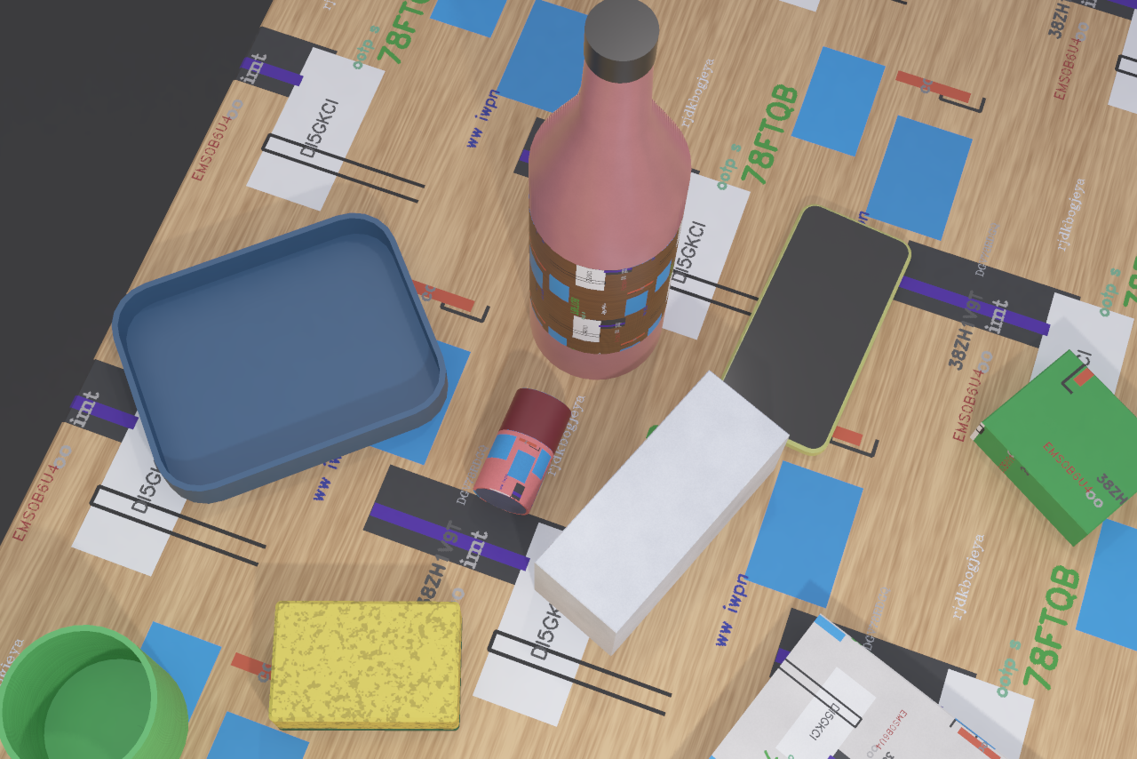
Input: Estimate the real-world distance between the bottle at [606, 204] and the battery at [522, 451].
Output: Close to 0.186 m.
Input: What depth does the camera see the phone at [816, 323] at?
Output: That's 0.935 m.
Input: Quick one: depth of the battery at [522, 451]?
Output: Roughly 0.879 m from the viewpoint.
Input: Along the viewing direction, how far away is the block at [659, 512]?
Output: About 0.839 m from the camera.
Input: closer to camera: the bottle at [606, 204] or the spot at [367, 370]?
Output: The bottle at [606, 204].
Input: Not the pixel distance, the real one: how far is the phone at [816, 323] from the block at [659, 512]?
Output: Estimated: 0.167 m.
